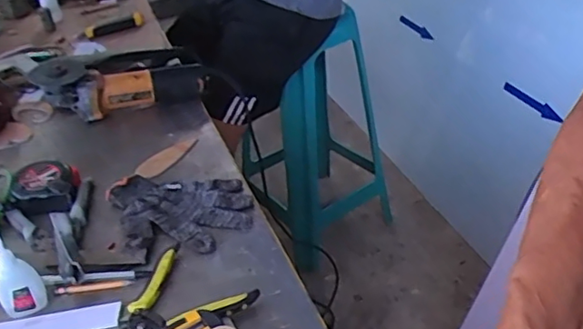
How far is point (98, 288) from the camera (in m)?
0.658
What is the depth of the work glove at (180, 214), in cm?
75.8
